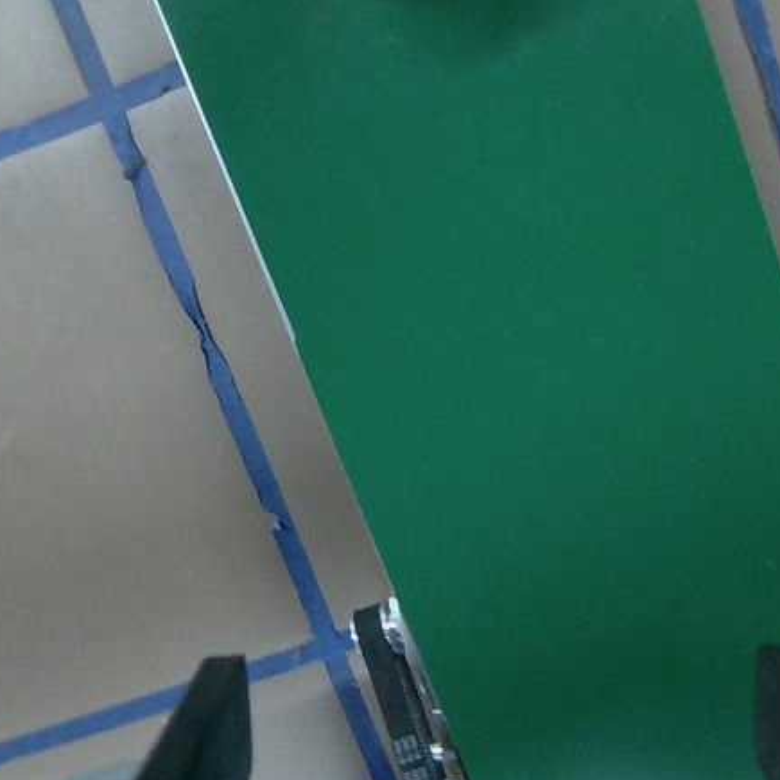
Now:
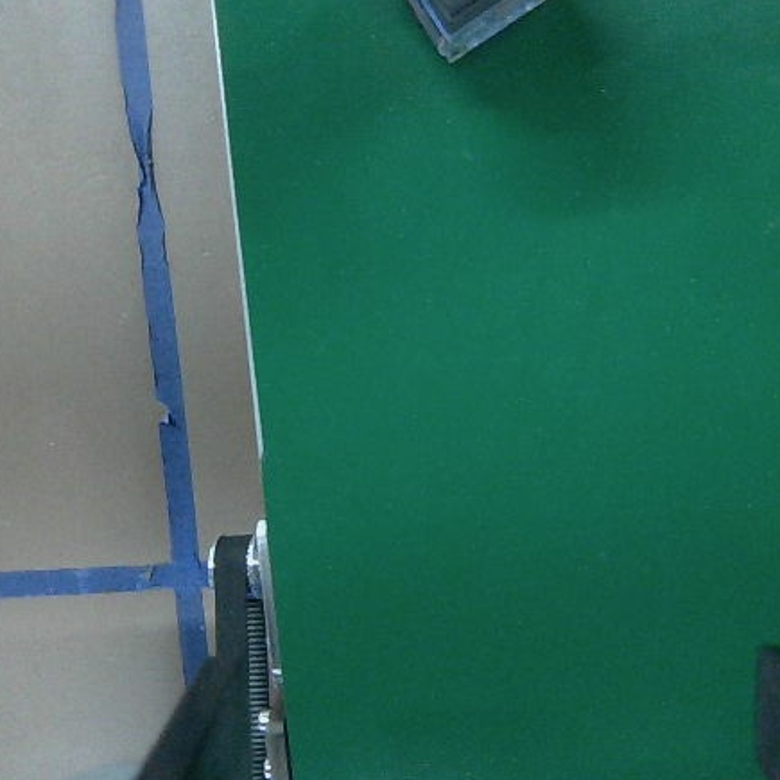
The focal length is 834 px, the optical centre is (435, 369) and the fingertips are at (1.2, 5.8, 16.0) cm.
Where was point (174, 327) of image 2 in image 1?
[262, 448]
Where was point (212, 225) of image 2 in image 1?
[269, 358]
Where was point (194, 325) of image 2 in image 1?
[278, 442]
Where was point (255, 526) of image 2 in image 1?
[384, 596]
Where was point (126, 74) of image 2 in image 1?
[163, 256]
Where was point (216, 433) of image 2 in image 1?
[321, 524]
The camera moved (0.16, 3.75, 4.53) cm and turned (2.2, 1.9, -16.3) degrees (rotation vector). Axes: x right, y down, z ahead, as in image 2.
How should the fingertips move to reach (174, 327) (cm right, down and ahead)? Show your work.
Same point in image 1: (262, 448)
Lens distortion: small
With the camera's turn undone = (262, 448) rotated by (-2.2, -1.9, 16.3) degrees = (213, 424)
Shift in y = 424 - 327 = 97 px
Pixels from centre = 424 - 369 = 55 px
Depth = (focal length · move down - pixels from centre · move ahead) / shift = (834 · 3.75 - 55 · 4.53) / 97 = (3127.5 - 249.15) / 97 = 2878.35 / 97 = 29.7 cm
Right of the camera = (x - centre x) · depth / focal length = (174 - 435) · 29.7 / 834 = -9.3 cm
Down from the camera = (y - centre y) · depth / focal length = (327 - 369) · 29.7 / 834 = -1.5 cm
From the fingertips = (right, down, depth) - fingertips = (-9.3, -1.5, 29.7) - (1.2, 5.8, 16.0) = (-10.5, -7.3, 13.7) cm
Between the fingers? no
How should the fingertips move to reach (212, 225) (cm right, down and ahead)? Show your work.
Same point in image 1: (269, 358)
Lens distortion: small
With the camera's turn undone = (269, 358) rotated by (-2.2, -1.9, 16.3) degrees = (246, 339)
Shift in y = 339 - 225 = 114 px
Pixels from centre = 339 - 369 = -30 px
Depth = (focal length · move down - pixels from centre · move ahead) / shift = (834 · 3.75 - (-30) · 4.53) / 114 = (3127.5 - (-135.9)) / 114 = 3263.4 / 114 = 28.6 cm
Right of the camera = (x - centre x) · depth / focal length = (212 - 435) · 28.6 / 834 = -7.6 cm
Down from the camera = (y - centre y) · depth / focal length = (225 - 369) · 28.6 / 834 = -4.9 cm
From the fingertips = (right, down, depth) - fingertips = (-7.6, -4.9, 28.6) - (1.2, 5.8, 16.0) = (-8.8, -10.7, 12.6) cm
Between the fingers? no
